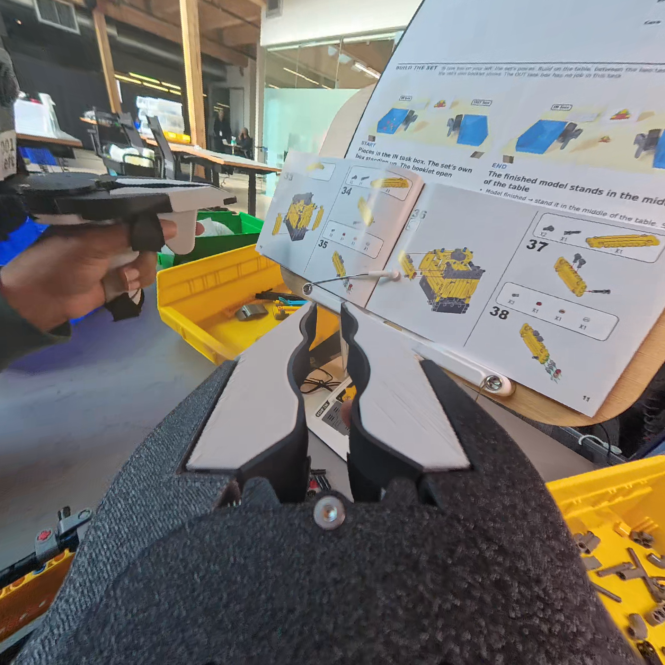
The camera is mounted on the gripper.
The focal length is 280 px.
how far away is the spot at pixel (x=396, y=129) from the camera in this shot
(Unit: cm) About 27 centimetres.
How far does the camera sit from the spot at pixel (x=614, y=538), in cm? About 29 centimetres.
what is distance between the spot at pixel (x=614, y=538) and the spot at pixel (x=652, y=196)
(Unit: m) About 0.33 metres.
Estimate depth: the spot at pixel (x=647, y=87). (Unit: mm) About 189 millimetres.
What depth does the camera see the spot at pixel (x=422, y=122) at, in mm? About 262 millimetres.
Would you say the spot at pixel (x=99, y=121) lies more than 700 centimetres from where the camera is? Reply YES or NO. NO.
